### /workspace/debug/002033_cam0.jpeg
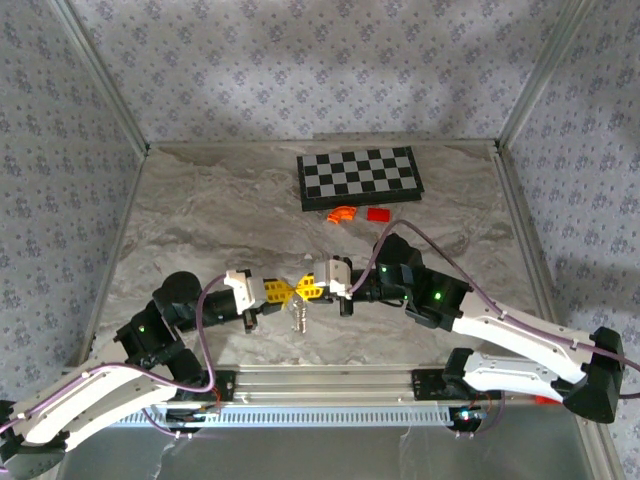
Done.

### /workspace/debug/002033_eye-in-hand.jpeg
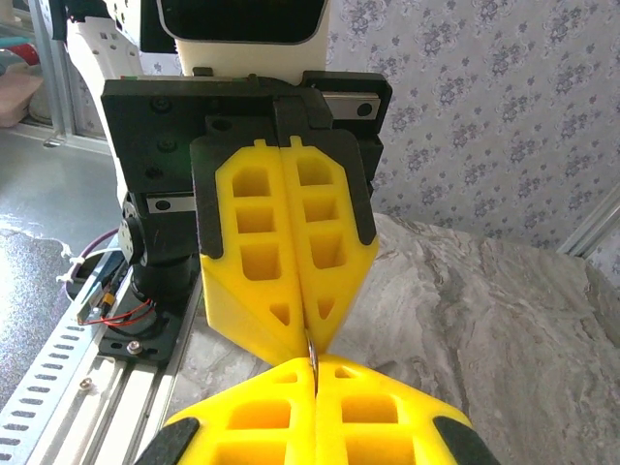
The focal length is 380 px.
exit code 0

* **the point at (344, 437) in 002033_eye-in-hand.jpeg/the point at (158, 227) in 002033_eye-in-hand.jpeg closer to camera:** point at (344, 437) in 002033_eye-in-hand.jpeg
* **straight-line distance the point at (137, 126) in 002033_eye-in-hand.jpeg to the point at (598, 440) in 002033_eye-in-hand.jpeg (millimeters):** 579
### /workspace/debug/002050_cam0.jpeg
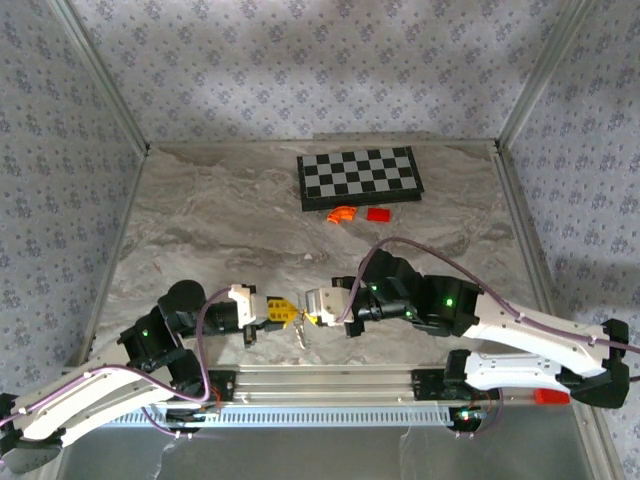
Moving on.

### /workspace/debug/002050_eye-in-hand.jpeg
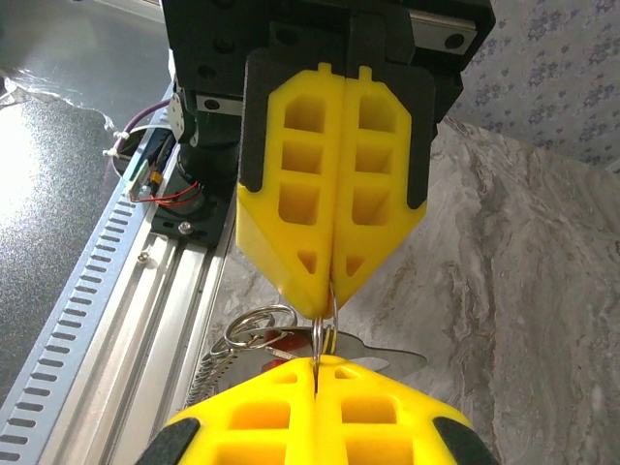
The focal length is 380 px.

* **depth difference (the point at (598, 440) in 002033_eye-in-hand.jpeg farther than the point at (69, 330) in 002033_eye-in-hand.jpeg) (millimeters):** 58
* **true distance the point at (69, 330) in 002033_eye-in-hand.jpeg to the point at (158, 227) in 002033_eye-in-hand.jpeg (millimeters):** 160
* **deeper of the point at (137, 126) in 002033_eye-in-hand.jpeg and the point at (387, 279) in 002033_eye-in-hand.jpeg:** point at (387, 279) in 002033_eye-in-hand.jpeg
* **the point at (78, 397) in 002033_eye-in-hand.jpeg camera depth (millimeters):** 339
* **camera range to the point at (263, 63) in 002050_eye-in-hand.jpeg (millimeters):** 96
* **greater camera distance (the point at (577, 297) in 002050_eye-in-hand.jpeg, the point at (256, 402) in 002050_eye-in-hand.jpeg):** point at (577, 297) in 002050_eye-in-hand.jpeg
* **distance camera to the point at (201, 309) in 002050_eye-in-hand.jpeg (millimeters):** 359
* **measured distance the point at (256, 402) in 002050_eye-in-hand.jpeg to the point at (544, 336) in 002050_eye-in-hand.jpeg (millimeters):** 496
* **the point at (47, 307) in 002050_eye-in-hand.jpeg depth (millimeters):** 323
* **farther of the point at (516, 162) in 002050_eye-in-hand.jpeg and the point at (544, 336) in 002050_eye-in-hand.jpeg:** point at (516, 162) in 002050_eye-in-hand.jpeg
